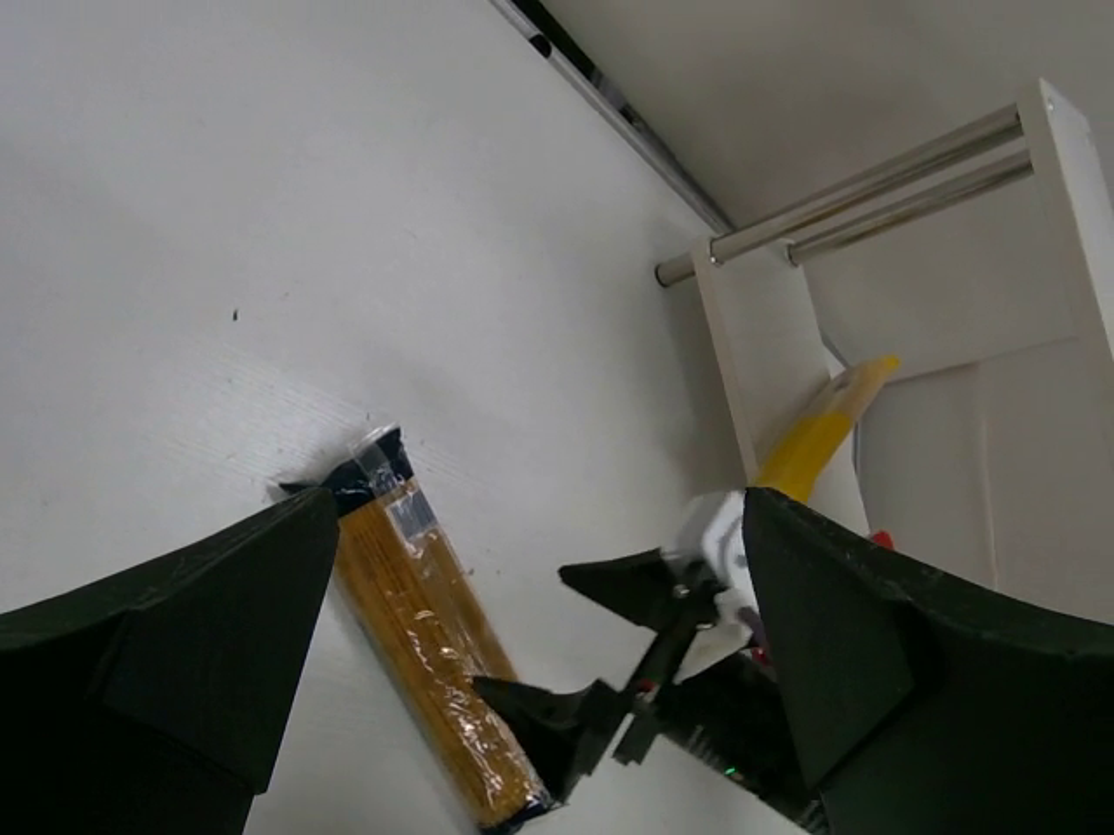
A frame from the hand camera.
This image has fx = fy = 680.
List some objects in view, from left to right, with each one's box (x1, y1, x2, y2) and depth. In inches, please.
1. brown spaghetti package: [322, 428, 550, 835], 16.0 in
2. white shelf rack: [656, 80, 1114, 619], 34.9 in

